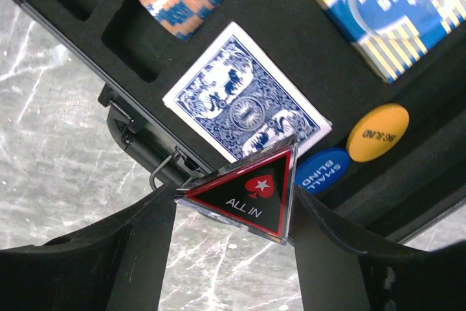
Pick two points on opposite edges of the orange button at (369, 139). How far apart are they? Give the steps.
Real size: about 4.6 cm
Edge pixels: (350, 156), (404, 109)
Apparent size = sqrt((404 - 350)^2 + (156 - 109)^2) = 72 px
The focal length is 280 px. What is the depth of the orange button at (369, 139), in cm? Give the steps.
Depth = focal length * real size / apparent size = 280 * 4.6 / 72 = 17.9 cm
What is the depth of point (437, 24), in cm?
15.2
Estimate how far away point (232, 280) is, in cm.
31.3
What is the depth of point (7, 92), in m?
0.238
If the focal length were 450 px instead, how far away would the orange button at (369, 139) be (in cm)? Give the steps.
Depth = focal length * real size / apparent size = 450 * 4.6 / 72 = 28.8 cm
